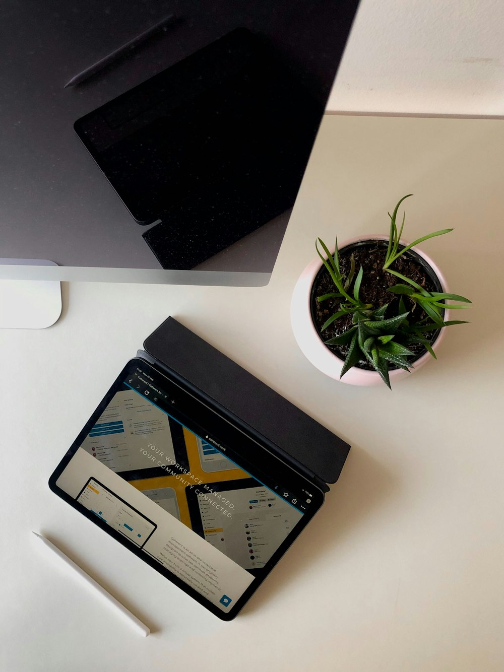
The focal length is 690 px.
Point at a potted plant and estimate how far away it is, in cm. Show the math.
Pixel: (372, 308)
Edge pixels: (300, 348), (451, 229)
Size in pixels = √((451 - 300)² + (348 - 229)²) = 192 px
Real size ≈ 18.9 cm
Depth = focal length · real size / size in pixels = 690 · 18.9 / 192 = 67.9 cm
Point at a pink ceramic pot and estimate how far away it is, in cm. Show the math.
Pixel: (317, 344)
Edge pixels: (290, 318), (442, 339)
Size in pixels = √((442 - 290)² + (339 - 318)²) = 153 px
Real size ≈ 15.3 cm
Depth = focal length · real size / size in pixels = 690 · 15.3 / 153 = 69.0 cm
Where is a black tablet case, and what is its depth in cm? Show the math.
Pixel: (247, 402)
Edge pixels: (152, 333), (339, 470)
Size in pixels = √((339 - 152)² + (470 - 333)²) = 232 px
Real size ≈ 25.1 cm
Depth = focal length · real size / size in pixels = 690 · 25.1 / 232 = 74.7 cm
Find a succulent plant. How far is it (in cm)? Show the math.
Pixel: (380, 320)
Edge pixels: (389, 386), (400, 199)
Size in pixels = √((400 - 389)² + (386 - 199)²) = 187 px
Real size ≈ 17.6 cm
Depth = focal length · real size / size in pixels = 690 · 17.6 / 187 = 64.9 cm
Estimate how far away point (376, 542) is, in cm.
75.3
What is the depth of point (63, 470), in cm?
73.3
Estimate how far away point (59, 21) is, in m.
0.45
